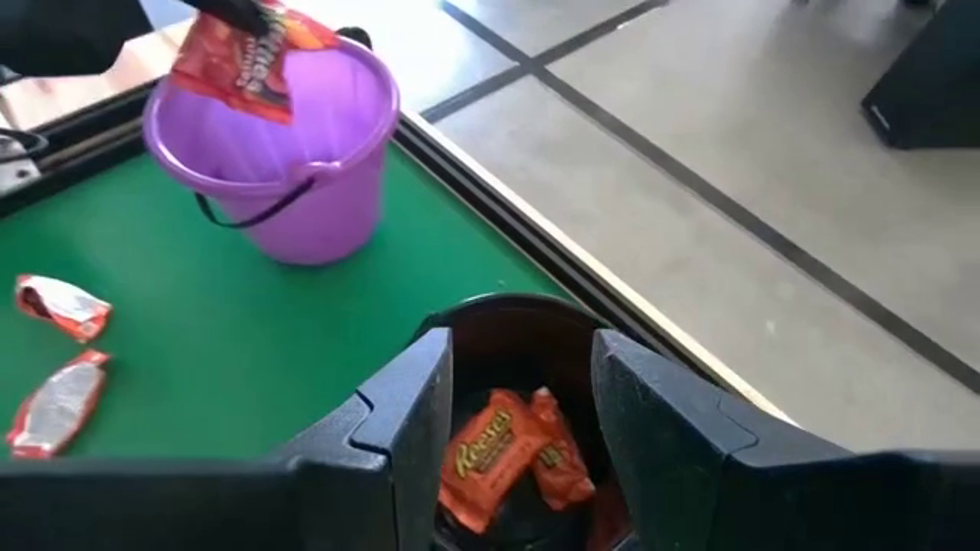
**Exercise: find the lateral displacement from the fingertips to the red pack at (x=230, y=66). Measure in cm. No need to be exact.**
From here, 16 cm to the left.

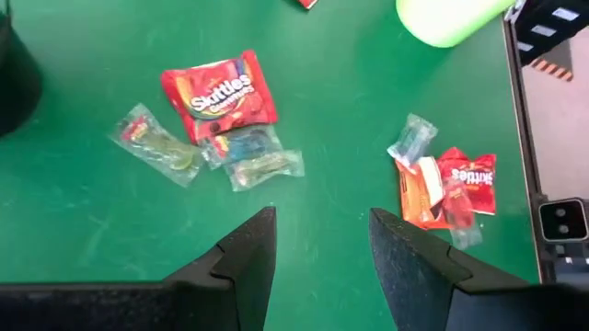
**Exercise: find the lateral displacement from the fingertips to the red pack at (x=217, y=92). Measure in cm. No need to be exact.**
From here, 9 cm to the left.

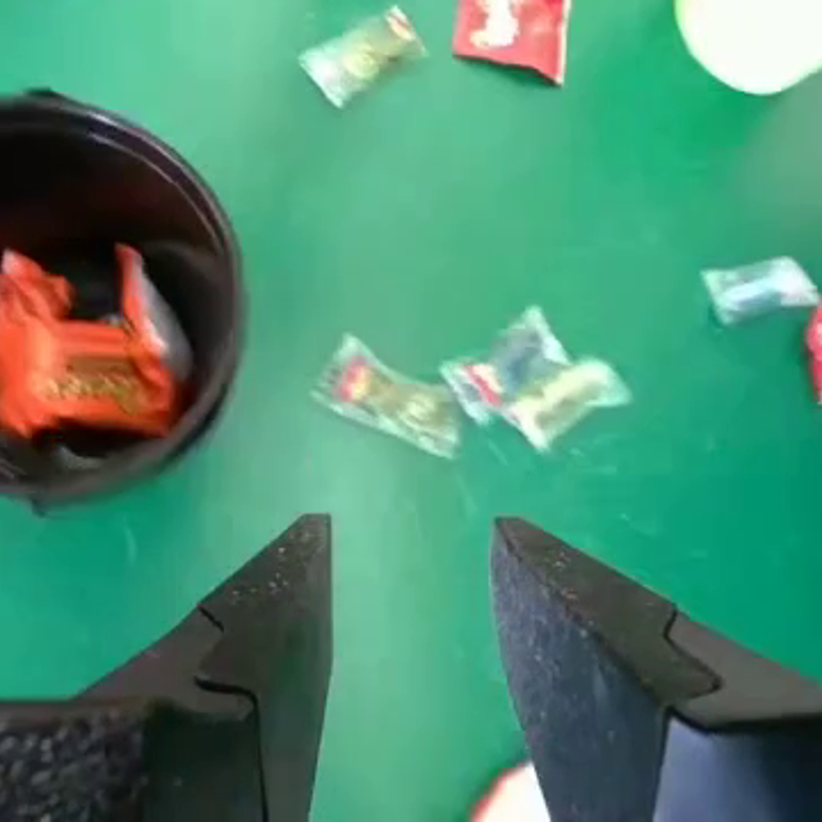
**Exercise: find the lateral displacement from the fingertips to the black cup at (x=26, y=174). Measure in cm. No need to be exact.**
From here, 14 cm to the left.

